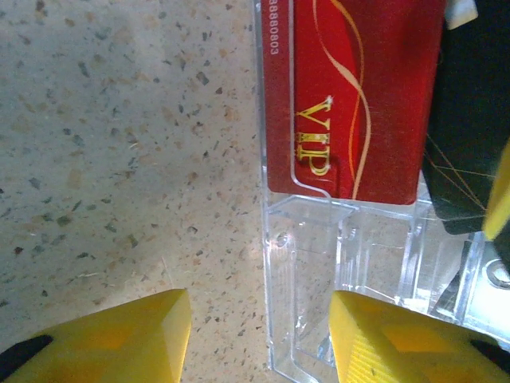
hand move to the red credit card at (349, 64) (mm; positive means left and down and forward) = [-29, -64, +43]
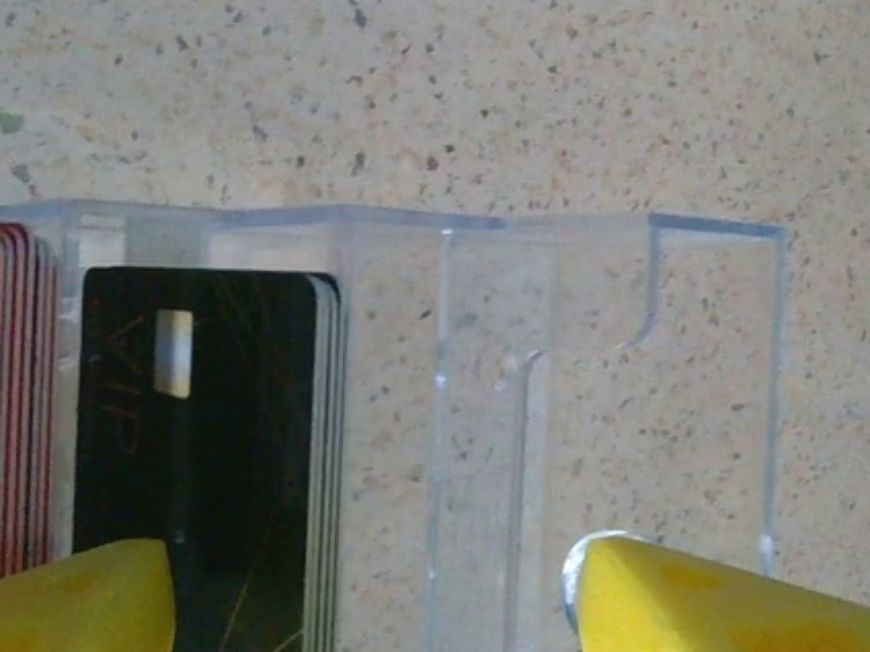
hand move to the black card (mm; count left and down and forward as positive) = [+20, -13, +4]
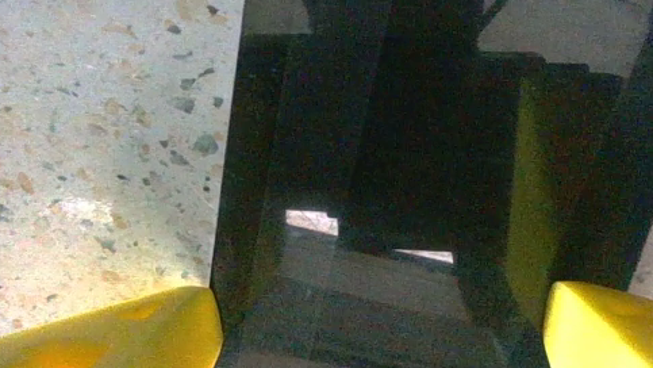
hand move to the glossy black card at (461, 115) (mm; use signs: + is left and down and forward) = [-12, -37, +2]
